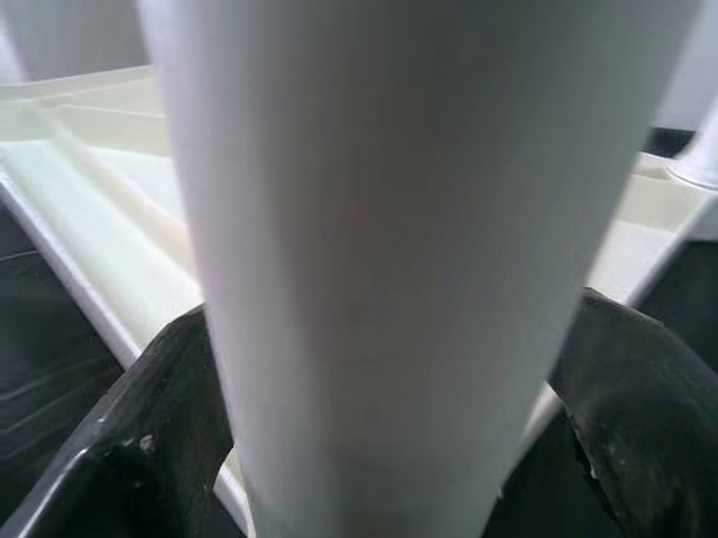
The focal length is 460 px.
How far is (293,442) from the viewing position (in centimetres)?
6.2

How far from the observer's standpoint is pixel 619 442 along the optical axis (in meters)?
0.07

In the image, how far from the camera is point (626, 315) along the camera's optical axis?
2.80 inches

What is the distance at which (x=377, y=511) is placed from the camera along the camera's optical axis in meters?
0.06

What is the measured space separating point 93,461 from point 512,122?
0.06 meters

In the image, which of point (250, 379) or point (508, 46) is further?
point (250, 379)

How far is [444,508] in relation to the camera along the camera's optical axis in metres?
0.07

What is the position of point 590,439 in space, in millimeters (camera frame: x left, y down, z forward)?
(-37, 28, 71)

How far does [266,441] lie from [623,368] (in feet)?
0.18

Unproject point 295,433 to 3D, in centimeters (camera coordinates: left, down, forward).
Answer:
(0.9, 2.3, 6.1)

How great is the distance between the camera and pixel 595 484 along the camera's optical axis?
71 mm

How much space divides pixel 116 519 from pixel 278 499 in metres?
0.02

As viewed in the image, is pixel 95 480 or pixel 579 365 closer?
pixel 95 480

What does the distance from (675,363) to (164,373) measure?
72 millimetres

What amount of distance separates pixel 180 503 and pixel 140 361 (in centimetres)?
2.1

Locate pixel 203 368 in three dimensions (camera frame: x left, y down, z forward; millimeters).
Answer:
(23, 16, 68)

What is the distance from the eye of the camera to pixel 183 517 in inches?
2.46

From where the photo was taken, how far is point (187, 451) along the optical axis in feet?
0.21

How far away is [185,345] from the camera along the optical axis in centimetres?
6.7

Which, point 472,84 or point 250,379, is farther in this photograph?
point 250,379
